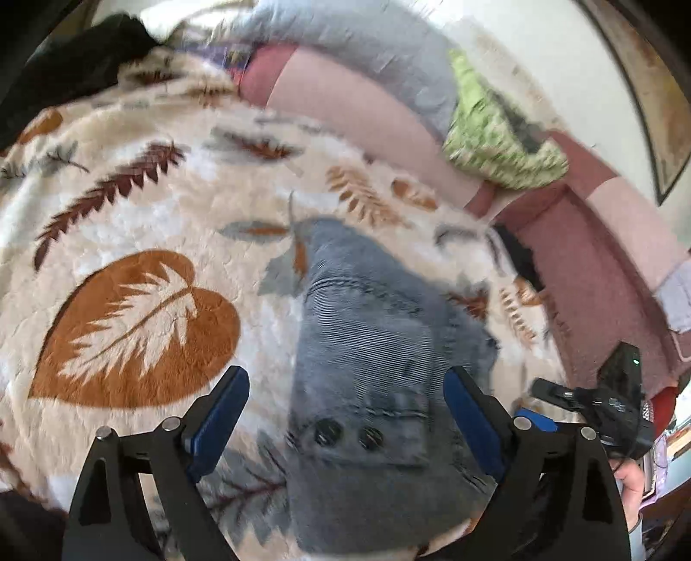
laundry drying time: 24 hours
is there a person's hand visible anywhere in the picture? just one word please yes
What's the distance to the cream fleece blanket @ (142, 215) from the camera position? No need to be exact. The depth is 0.17 m.
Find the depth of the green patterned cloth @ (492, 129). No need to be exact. It's roughly 0.47 m from the lens.
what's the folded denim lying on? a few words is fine a leaf-patterned blanket
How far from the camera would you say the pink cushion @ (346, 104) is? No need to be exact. About 0.51 m.
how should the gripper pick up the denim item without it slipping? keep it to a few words pinch a thick fold firmly
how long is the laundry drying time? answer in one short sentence the laundry drying time is 24 hours.
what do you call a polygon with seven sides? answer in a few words a heptagon
